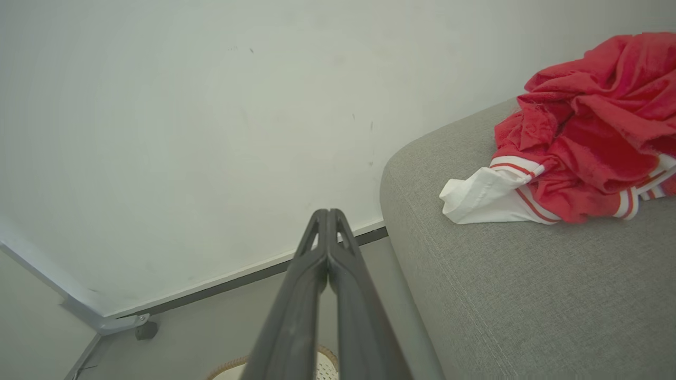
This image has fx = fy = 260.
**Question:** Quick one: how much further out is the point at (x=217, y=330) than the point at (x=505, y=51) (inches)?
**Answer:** Something like 9.7 in.

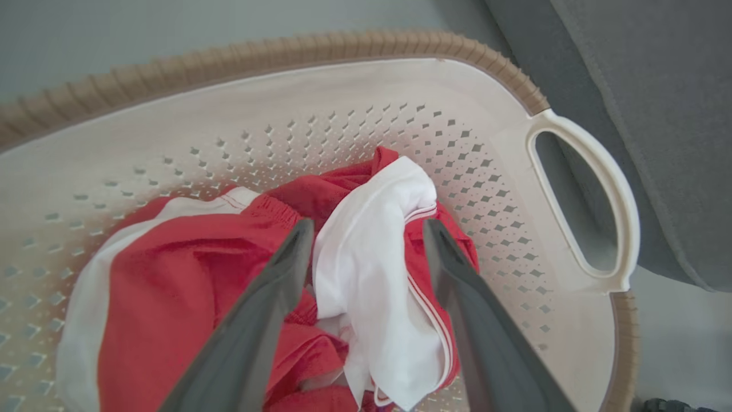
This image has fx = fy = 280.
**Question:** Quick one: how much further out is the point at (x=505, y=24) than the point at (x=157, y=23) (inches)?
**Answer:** Something like 3.5 in.

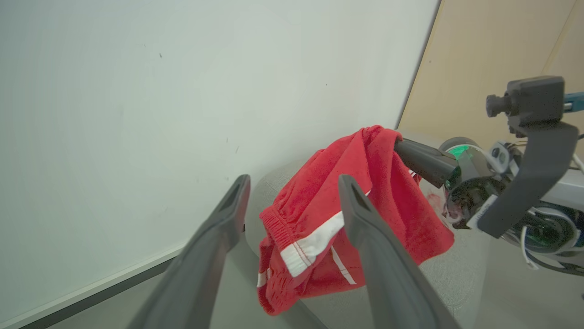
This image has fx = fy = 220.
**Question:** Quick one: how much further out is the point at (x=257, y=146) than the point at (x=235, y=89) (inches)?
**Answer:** Something like 5.6 in.

